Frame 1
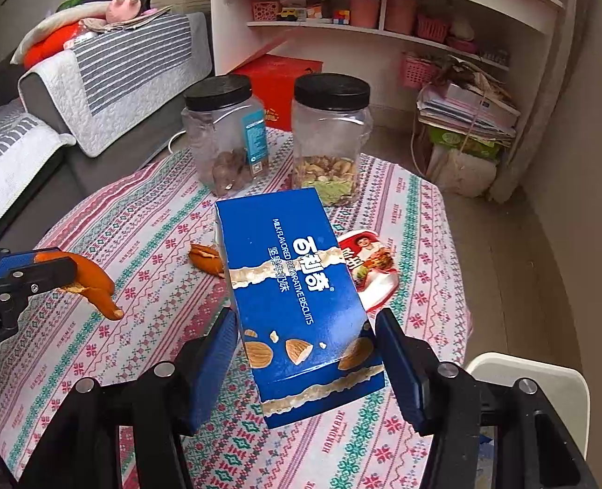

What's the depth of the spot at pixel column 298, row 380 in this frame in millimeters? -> 107 millimetres
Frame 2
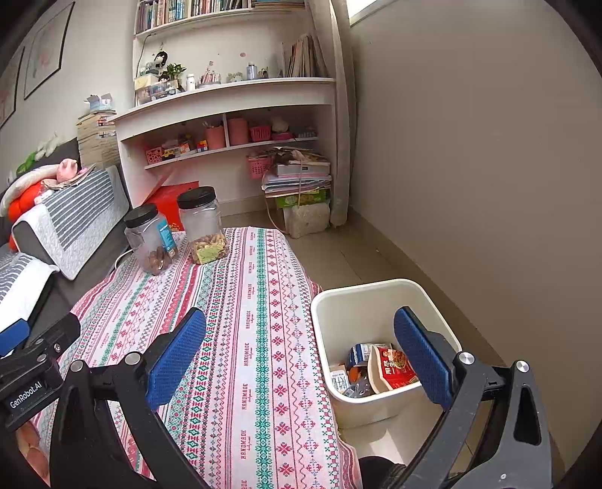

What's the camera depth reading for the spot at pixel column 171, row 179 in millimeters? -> 1210 millimetres
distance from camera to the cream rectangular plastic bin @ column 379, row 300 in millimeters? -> 451 millimetres
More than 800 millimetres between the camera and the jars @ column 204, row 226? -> no
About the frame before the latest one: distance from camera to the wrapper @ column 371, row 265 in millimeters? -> 278 millimetres
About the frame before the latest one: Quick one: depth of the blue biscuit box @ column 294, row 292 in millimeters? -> 122 millimetres
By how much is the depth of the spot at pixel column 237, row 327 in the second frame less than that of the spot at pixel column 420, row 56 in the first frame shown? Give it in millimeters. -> 496 millimetres
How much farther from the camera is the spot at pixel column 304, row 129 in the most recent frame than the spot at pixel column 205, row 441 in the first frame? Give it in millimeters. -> 947 millimetres
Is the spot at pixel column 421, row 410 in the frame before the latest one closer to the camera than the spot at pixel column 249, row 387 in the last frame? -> yes
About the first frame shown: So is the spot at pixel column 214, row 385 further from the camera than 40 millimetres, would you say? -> yes
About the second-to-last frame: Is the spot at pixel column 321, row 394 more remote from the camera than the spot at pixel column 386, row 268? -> no
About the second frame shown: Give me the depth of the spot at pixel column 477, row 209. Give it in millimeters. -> 462 millimetres
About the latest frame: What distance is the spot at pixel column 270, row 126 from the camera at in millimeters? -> 1112 millimetres
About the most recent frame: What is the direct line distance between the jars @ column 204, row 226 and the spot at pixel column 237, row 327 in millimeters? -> 254 millimetres
